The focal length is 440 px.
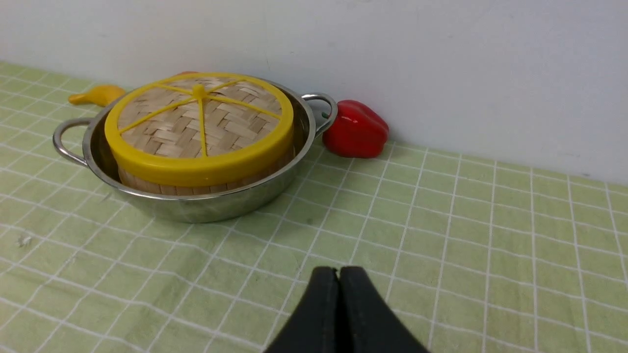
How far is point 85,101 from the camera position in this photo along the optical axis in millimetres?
730

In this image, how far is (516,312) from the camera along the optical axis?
0.435 m

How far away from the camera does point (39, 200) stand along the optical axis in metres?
0.558

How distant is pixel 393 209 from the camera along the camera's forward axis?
548 mm

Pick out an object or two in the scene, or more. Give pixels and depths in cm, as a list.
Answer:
- pot (206, 206): 47.5 cm

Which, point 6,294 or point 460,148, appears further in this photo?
point 460,148

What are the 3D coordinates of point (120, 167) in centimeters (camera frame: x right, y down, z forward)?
(-22.5, -1.9, 49.8)

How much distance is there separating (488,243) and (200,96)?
1.236 ft

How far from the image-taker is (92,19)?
2.326 feet

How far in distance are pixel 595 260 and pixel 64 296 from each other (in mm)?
556

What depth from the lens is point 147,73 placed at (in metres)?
0.737

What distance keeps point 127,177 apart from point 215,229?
4.40 inches

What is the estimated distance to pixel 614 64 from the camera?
0.508m

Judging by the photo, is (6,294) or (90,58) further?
(90,58)

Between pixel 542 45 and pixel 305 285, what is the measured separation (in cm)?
38.7

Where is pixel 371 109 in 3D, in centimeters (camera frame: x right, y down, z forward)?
(6.9, -10.8, 64.1)

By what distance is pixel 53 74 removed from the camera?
2.667 feet

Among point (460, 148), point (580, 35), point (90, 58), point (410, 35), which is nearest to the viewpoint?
point (580, 35)
